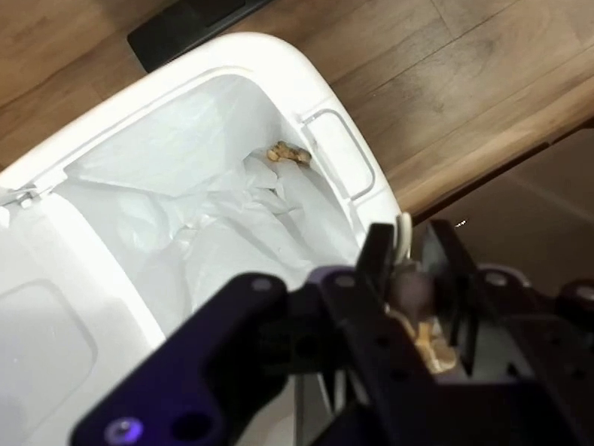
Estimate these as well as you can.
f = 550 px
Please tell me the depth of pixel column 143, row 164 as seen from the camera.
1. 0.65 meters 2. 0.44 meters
1

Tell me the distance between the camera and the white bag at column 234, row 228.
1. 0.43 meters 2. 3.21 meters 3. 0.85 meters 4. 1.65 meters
3

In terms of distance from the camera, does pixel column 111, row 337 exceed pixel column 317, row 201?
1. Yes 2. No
2

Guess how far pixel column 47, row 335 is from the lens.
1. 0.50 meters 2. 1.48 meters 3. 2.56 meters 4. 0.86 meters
1

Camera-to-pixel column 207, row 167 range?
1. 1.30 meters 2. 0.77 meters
2

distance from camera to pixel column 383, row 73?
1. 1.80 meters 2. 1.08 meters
2

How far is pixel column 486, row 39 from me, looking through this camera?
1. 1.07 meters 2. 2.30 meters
1

